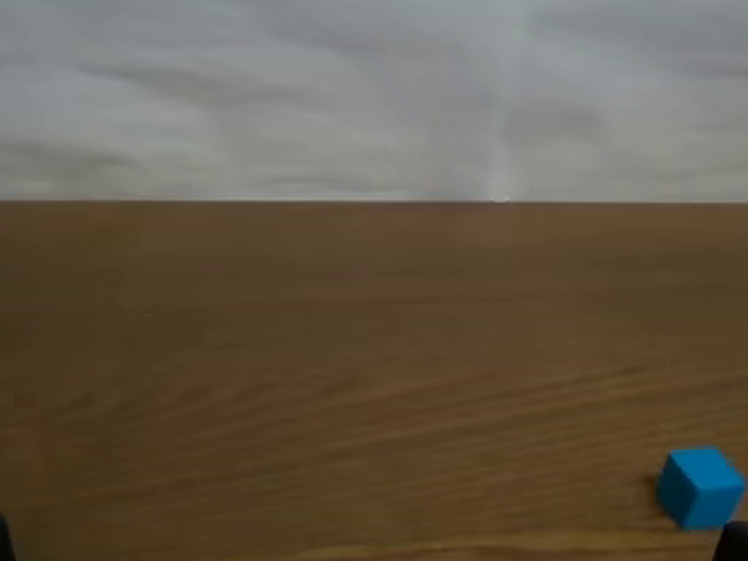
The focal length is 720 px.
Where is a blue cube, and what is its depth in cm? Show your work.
Position in the image: (702, 486)
Edge pixels: (700, 448), (700, 528)
Span in pixels = 528 - 448 = 80 px
Physical span ≈ 3.8 cm
Depth = focal length × physical span / span in pixels = 720 × 3.8 / 80 = 34.2 cm
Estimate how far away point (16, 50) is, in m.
0.550
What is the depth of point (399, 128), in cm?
63.5
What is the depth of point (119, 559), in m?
0.307
